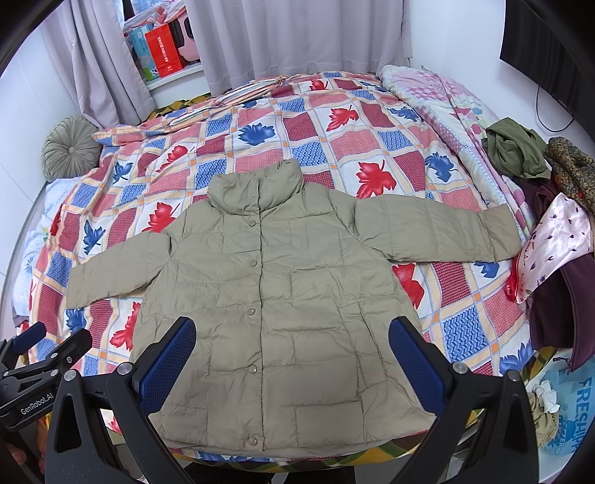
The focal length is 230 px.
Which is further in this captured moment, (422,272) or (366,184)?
(366,184)

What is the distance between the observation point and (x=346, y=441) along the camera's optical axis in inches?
10.06

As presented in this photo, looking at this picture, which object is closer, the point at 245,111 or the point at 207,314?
the point at 207,314

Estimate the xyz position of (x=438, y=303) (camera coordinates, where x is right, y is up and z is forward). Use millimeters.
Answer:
(279, -91, 365)

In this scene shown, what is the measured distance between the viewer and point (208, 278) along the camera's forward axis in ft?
1.49

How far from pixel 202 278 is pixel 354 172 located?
45.3cm

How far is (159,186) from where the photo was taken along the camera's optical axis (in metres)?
0.62

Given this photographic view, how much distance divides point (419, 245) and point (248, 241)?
35.8 cm

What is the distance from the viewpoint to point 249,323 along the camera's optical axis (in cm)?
39.2

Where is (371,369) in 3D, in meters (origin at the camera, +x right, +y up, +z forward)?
(0.129, -0.184, 0.323)

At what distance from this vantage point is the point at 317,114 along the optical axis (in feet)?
2.27

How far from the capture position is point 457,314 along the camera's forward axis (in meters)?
0.36

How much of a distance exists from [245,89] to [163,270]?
77.8 cm

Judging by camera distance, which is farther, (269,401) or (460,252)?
(460,252)

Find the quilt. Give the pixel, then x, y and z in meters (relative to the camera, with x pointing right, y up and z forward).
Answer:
(335, 142), at (0.132, 0.343, 0.628)

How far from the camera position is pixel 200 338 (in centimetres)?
38.0

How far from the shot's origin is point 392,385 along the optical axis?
30.2 cm

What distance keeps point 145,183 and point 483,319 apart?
39.50 inches
